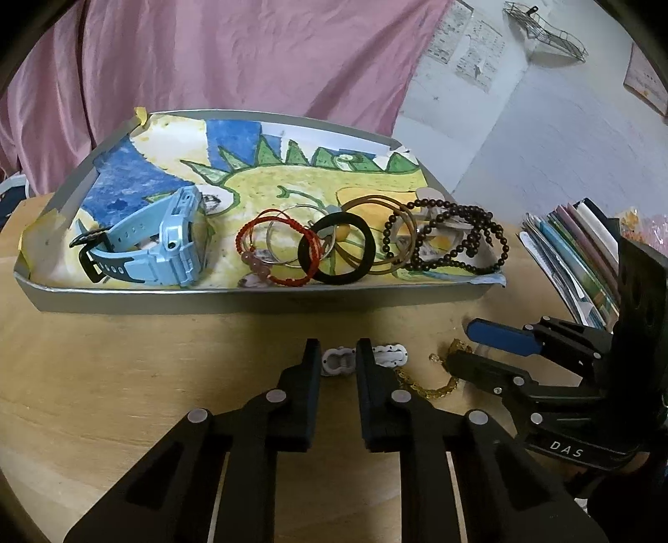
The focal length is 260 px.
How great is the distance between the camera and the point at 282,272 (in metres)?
0.154

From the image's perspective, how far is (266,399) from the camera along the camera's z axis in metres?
0.074

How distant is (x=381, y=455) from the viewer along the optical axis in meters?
0.107

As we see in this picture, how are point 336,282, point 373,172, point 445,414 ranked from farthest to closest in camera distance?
point 373,172
point 336,282
point 445,414

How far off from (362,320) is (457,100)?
969 mm

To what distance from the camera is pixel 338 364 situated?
0.420ft

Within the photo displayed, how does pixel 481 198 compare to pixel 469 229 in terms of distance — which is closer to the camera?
pixel 469 229

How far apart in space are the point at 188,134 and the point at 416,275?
282 mm

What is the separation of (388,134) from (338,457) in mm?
823

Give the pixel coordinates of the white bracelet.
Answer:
[386,355]

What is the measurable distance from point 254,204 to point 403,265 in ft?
0.404

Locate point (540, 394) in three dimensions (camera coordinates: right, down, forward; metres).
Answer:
(0.106, 0.058, 0.091)

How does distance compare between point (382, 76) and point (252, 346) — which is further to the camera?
point (382, 76)

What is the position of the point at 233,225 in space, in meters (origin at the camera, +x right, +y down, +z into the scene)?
(-0.071, -0.039, 0.166)

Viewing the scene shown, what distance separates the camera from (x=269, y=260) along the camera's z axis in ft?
0.515

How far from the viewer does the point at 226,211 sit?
172 millimetres

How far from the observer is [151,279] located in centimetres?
10.2

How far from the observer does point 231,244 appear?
0.156 metres
